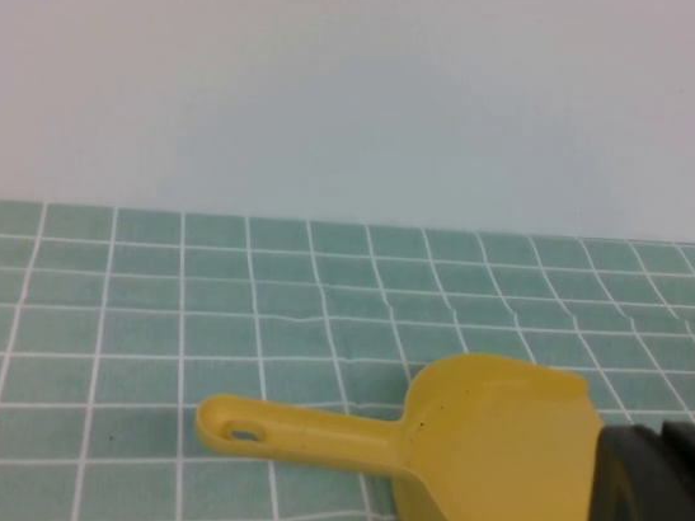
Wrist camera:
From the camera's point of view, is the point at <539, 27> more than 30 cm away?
Yes
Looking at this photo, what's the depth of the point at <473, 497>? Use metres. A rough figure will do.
0.44 m
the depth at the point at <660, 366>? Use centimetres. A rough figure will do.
59 cm
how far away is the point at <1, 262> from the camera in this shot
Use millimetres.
545 mm
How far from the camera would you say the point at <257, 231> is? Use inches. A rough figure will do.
25 in
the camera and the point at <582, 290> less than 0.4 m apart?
No
